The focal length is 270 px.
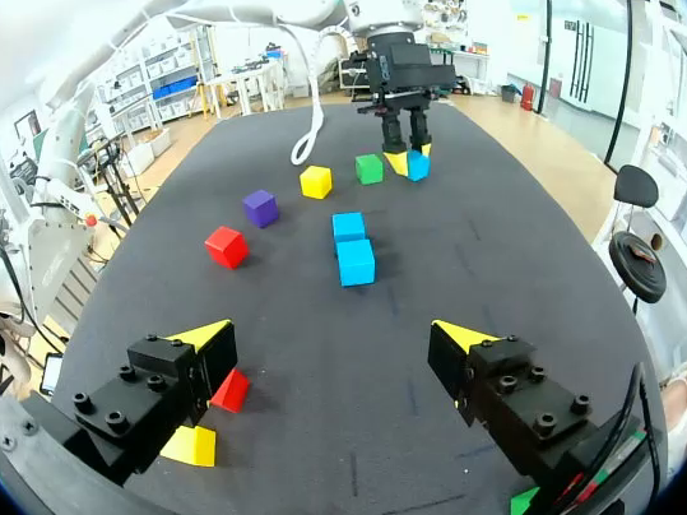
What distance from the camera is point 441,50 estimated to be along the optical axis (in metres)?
2.952

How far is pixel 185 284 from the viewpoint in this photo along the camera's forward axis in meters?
0.256

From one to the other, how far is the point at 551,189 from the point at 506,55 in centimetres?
345.1

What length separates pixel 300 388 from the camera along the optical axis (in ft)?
0.608

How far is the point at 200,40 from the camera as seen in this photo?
2.665 meters

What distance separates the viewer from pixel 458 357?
0.265ft

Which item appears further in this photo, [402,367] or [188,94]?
[188,94]

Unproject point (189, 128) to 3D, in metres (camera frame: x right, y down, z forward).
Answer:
(-2.208, -1.785, 3.046)

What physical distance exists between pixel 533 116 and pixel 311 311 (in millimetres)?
4343

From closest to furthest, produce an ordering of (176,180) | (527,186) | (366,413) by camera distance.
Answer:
(366,413), (527,186), (176,180)

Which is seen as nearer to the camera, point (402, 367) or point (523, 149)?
point (402, 367)

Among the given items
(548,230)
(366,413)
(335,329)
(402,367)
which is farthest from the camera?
(548,230)

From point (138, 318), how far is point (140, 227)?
17.9 cm

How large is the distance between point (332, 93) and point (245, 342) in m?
4.018

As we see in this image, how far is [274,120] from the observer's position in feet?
1.925

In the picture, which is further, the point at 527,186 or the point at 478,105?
the point at 478,105

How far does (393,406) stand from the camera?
172 mm

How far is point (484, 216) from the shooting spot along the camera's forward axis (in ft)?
0.999

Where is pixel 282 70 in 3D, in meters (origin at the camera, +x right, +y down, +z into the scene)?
(-0.836, -2.508, 2.939)

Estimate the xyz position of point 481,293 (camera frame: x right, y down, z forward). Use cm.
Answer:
(13.0, 3.7, 23.1)

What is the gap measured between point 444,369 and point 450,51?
14.847 feet

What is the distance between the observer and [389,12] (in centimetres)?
20.1

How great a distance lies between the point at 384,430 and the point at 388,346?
0.227 ft
